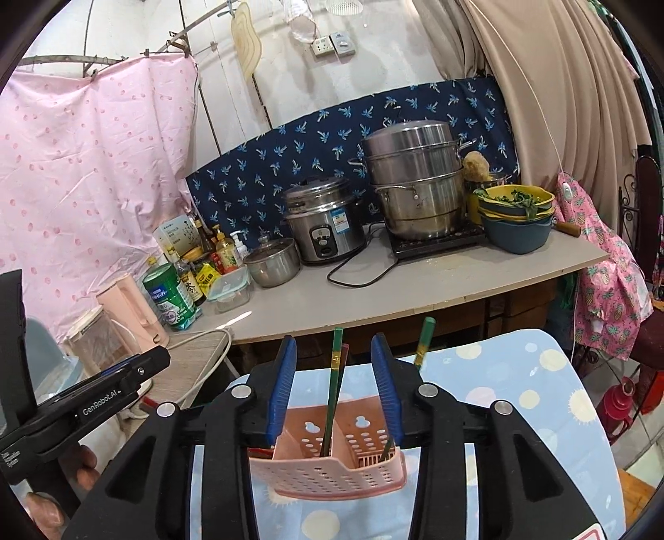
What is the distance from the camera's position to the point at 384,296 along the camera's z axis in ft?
1.935

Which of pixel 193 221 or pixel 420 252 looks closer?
pixel 420 252

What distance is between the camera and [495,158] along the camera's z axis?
74.8 centimetres

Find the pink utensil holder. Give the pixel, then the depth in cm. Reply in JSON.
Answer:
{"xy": [332, 461], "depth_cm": 18.4}

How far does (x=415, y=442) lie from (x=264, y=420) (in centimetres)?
4.6

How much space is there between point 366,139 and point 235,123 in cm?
72.0

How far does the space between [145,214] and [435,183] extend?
3.396 feet

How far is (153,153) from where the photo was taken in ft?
2.471

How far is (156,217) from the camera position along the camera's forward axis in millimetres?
875

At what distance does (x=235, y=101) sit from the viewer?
92.1 cm

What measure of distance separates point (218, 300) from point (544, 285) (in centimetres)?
98.7

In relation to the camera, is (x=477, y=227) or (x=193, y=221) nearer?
(x=477, y=227)

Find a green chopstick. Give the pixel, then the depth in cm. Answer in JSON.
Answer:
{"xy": [334, 386], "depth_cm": 22.0}

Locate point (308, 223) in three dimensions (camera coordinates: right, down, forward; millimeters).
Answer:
(-79, -171, 781)

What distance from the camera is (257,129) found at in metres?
0.986

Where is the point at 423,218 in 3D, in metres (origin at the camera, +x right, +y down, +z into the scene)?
(0.239, -0.162, 0.647)

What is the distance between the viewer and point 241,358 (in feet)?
2.361

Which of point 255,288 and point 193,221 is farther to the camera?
point 193,221

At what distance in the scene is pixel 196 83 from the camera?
85.6 centimetres
